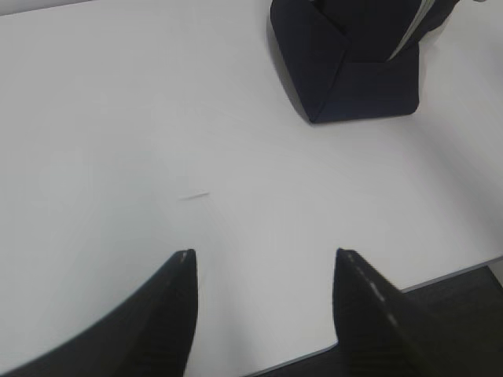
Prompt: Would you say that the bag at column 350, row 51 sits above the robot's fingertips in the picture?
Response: Yes.

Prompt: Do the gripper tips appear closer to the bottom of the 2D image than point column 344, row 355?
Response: No.

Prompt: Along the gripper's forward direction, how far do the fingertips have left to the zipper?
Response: 29.9cm.

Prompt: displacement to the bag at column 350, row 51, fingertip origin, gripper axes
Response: Right by 9.4cm / up by 5.2cm / forward by 31.2cm.

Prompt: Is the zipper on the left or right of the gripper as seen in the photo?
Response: Right.

